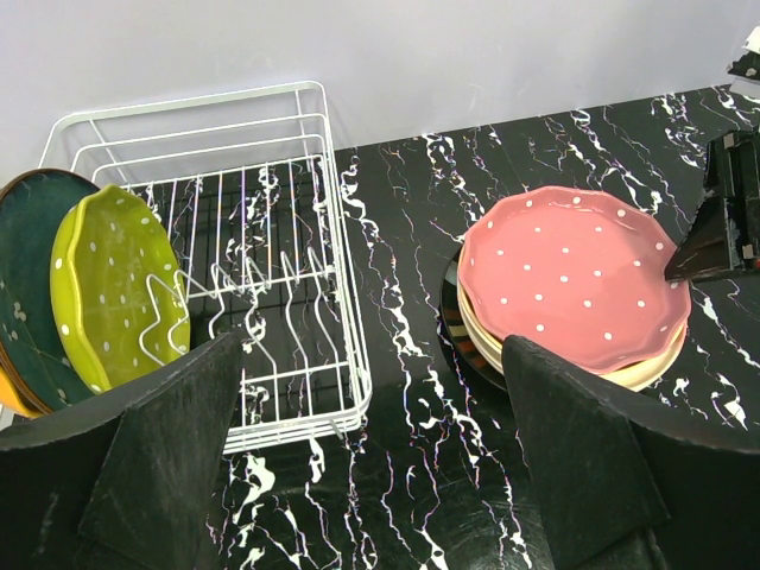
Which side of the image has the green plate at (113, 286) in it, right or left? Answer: left
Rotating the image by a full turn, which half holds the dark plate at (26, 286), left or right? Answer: left
